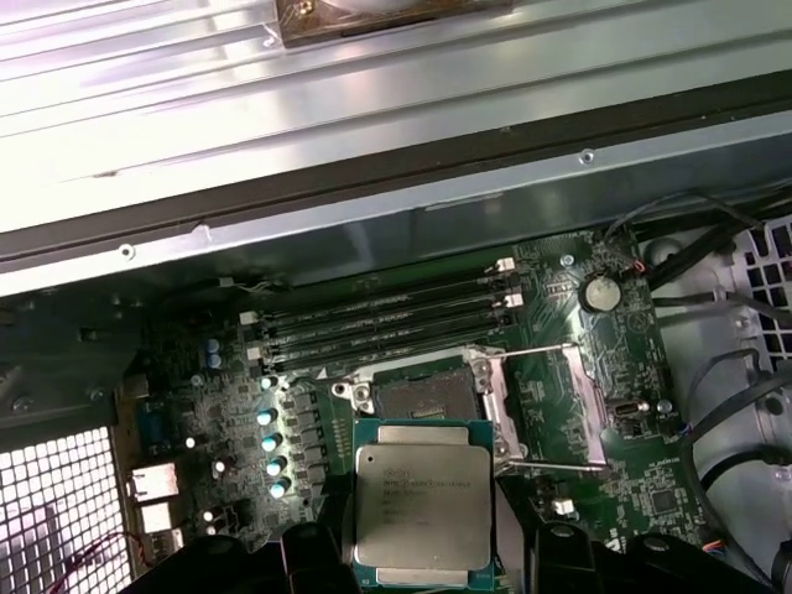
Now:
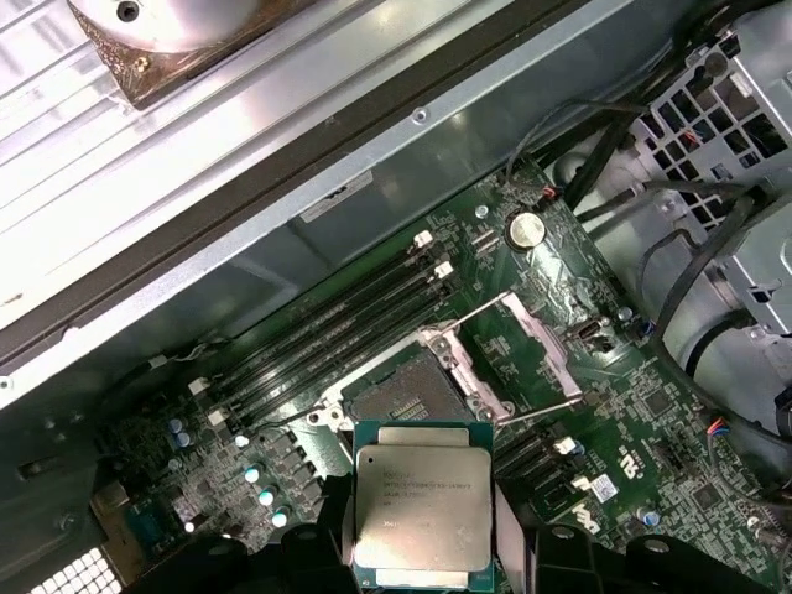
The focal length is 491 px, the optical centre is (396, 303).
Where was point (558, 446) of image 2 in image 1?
[557, 504]
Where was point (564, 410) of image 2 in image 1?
[573, 473]
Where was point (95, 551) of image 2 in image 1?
[104, 430]
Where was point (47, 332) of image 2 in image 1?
[182, 220]
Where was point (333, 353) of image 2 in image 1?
[380, 336]
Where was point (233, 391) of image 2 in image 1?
[276, 335]
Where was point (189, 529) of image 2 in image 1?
[189, 444]
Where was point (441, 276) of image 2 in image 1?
[508, 305]
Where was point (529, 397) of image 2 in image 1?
[544, 448]
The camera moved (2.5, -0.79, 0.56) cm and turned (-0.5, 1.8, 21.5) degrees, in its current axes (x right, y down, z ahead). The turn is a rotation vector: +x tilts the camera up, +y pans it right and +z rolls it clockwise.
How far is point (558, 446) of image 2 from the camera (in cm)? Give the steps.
In image 1: (557, 504)
Lens distortion: small
With the camera's turn undone = (557, 504) rotated by (0.5, -1.8, -21.5) degrees = (600, 428)
Parallax in x = 600 - 558 = 42 px
Pixels from centre = 600 - 396 = 204 px
Depth = (focal length * move right - pixels from centre * move ahead) / parallax = (491 * 2.5 - 204 * 0.56) / 42 = (1227.5 - 114.24) / 42 = 1113.26 / 42 = 26.5 cm
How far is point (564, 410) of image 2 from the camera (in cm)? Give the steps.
In image 1: (573, 473)
Lens distortion: small
With the camera's turn undone = (573, 473) rotated by (0.5, -1.8, -21.5) degrees = (604, 394)
Parallax in x = 604 - 564 = 40 px
Pixels from centre = 604 - 396 = 208 px
Depth = (focal length * move right - pixels from centre * move ahead) / parallax = (491 * 2.5 - 208 * 0.56) / 40 = (1227.5 - 116.48) / 40 = 1111.02 / 40 = 27.8 cm
